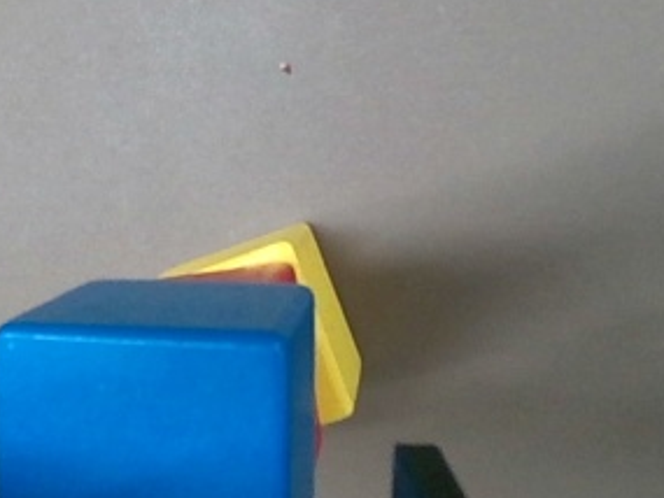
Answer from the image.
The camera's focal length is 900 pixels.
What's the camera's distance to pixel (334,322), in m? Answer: From the viewpoint of this photo, pixel (334,322) is 0.257 m away.
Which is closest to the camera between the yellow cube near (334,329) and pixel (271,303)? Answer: Between the yellow cube near (334,329) and pixel (271,303), the one closer to the camera is pixel (271,303).
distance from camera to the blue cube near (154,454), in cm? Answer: The estimated depth of the blue cube near (154,454) from the camera is 14.0 cm.
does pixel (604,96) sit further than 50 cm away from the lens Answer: No.
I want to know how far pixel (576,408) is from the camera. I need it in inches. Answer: The range from the camera to pixel (576,408) is 11.5 in.
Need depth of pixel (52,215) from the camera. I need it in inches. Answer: The z-distance from the camera to pixel (52,215) is 11.6 in.
